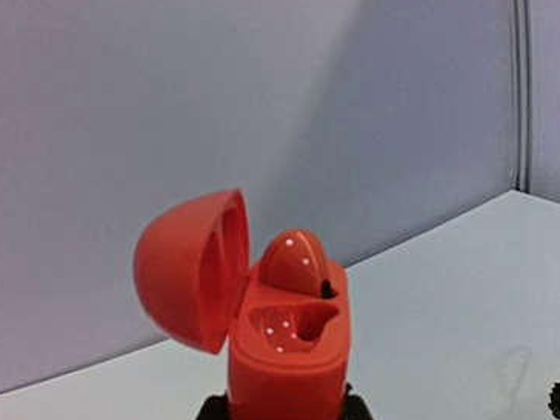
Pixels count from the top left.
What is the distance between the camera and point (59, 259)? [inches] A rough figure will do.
It's 23 inches away.
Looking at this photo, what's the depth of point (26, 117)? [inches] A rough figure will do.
Roughly 20 inches from the viewpoint.
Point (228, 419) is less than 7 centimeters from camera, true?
No.
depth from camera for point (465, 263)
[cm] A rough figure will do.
Its depth is about 77 centimeters.
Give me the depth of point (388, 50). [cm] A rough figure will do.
Maybe 74 centimeters.
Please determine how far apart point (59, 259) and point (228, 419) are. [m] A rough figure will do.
0.55 meters
